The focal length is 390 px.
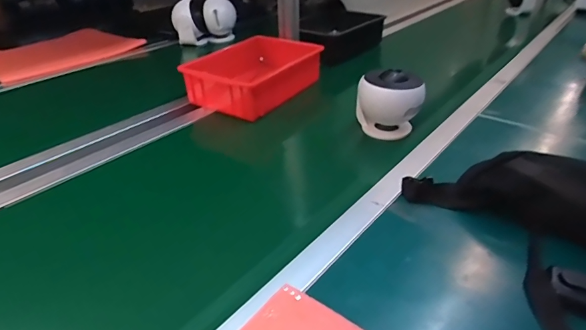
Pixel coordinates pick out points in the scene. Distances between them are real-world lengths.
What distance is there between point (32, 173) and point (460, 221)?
0.756m

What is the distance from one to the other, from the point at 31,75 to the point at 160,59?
0.398 metres

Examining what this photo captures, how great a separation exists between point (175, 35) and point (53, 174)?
719 millimetres

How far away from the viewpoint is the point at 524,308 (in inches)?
16.47

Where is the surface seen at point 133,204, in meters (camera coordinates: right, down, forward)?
(-0.369, 0.090, 0.910)

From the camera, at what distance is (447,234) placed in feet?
1.712

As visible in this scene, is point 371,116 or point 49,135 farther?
point 49,135

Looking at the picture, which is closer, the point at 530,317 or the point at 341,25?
the point at 530,317

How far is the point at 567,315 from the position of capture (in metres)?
0.401

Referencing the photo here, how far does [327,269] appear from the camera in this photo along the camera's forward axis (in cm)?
45.9

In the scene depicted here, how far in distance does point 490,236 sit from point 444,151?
25.4cm

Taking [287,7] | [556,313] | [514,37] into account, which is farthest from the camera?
[514,37]

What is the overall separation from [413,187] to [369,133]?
0.716ft

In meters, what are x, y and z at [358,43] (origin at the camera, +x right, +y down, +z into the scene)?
(0.172, -0.323, 1.041)

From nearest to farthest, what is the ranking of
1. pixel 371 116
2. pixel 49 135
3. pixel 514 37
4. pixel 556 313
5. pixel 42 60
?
pixel 556 313
pixel 371 116
pixel 42 60
pixel 49 135
pixel 514 37

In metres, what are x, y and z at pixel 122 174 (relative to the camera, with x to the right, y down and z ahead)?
(-0.391, 0.021, 0.900)

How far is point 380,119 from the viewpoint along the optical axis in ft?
2.424

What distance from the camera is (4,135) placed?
4.544 ft

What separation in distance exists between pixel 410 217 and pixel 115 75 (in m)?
1.191

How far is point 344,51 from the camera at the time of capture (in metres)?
1.028

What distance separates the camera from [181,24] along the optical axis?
124.8 cm

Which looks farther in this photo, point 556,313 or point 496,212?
point 496,212

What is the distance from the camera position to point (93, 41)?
4.335ft
